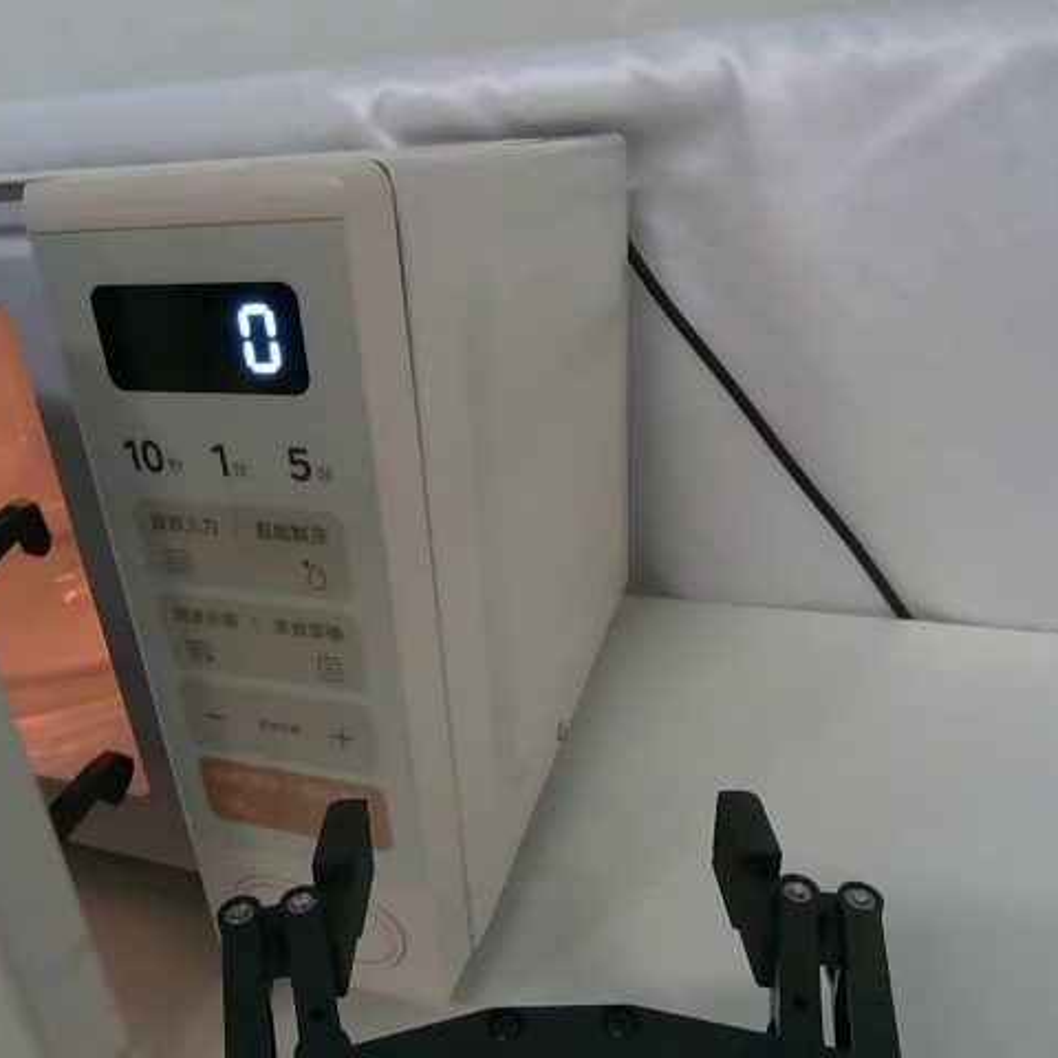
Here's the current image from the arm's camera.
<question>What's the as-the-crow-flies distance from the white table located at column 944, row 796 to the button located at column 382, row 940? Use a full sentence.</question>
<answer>The distance of the white table from the button is about 24 centimetres.</answer>
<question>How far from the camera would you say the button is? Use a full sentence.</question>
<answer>The z-distance from the camera to the button is 26 centimetres.</answer>
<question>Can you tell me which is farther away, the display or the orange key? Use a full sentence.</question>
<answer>In this photo, of the display and the orange key, the more distant one is the orange key.</answer>
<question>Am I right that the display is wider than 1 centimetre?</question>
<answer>Yep.</answer>
